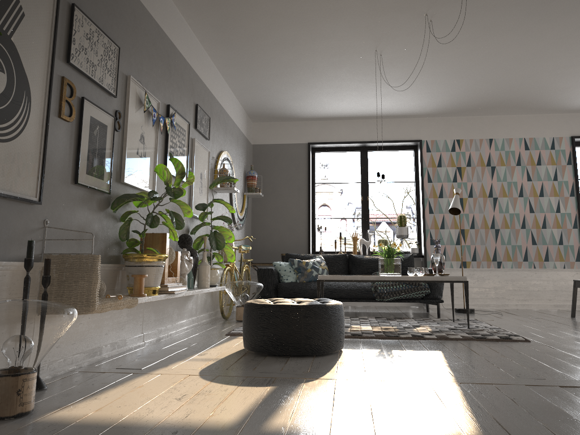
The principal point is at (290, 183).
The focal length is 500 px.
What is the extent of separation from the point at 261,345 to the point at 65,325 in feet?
5.21

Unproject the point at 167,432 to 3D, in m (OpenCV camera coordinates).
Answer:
(-0.43, 0.87, 1.76)

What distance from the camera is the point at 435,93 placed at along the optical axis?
7009 millimetres

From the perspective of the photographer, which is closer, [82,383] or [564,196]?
[82,383]

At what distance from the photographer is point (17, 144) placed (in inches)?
93.9

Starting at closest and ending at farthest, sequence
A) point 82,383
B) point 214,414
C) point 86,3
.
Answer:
1. point 214,414
2. point 82,383
3. point 86,3

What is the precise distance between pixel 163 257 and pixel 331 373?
4.47 feet

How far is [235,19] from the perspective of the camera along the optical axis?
16.2ft

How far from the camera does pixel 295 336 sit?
10.7ft

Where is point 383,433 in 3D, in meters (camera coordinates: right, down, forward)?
(0.33, 0.88, 1.77)

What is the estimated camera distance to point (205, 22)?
503 cm

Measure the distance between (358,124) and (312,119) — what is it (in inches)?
30.1

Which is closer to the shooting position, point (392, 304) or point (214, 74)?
point (214, 74)

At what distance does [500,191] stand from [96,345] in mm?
6520

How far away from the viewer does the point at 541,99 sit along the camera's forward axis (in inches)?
285

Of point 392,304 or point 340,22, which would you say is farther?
point 392,304

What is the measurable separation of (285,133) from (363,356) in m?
5.43

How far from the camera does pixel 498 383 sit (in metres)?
2.53

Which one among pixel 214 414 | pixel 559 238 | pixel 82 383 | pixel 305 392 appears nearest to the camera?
pixel 214 414

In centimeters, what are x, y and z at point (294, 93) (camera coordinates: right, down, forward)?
(6, -126, 701)

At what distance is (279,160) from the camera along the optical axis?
8.28 meters

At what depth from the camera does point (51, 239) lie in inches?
103

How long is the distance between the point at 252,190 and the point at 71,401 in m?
5.60
